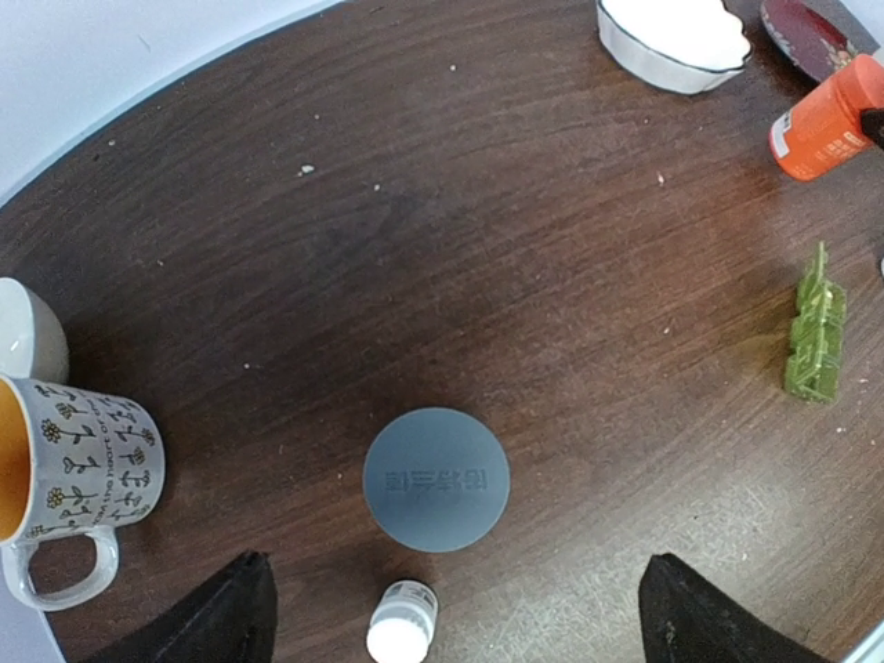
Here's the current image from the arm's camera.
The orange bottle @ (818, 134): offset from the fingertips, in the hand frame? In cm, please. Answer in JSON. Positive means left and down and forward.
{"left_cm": -24.4, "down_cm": -12.4, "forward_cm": 20.5}
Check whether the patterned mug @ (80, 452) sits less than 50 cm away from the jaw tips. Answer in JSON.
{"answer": true}
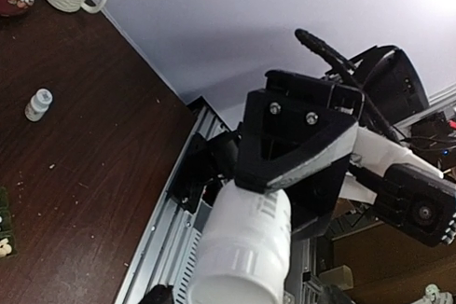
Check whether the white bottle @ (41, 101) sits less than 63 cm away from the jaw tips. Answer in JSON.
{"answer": true}
